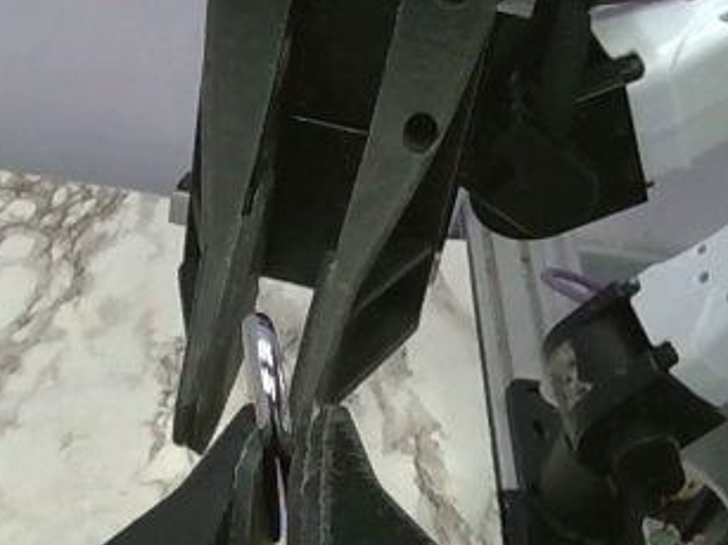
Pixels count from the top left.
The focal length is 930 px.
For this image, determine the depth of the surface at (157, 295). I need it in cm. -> About 63.2 centimetres
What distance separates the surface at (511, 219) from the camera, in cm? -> About 34.1 centimetres
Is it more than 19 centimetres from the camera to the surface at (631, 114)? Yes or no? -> Yes
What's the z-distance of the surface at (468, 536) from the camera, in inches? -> About 20.9 inches
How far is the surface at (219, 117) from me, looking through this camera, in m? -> About 0.212 metres
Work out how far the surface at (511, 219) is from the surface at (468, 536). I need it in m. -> About 0.255 metres
